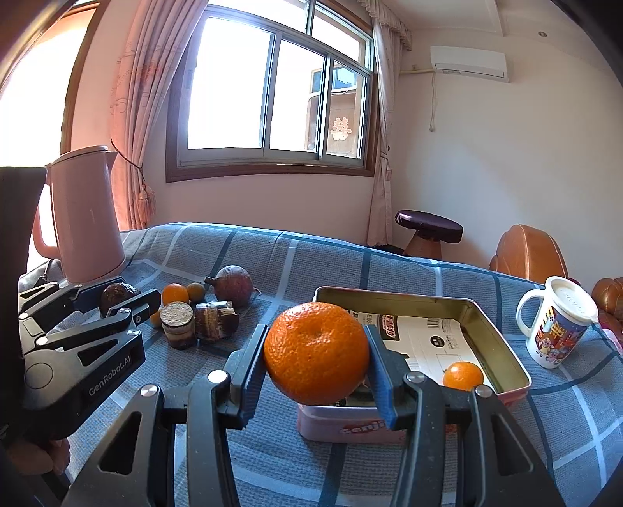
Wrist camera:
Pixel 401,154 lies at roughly 218.2 cm from the camera.
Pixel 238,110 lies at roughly 111.9 cm from the camera.
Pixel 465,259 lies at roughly 206.9 cm from the camera.
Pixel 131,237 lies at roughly 40.9 cm from the camera.
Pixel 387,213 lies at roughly 225.2 cm from the camera.
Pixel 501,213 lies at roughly 168.7 cm from the camera.
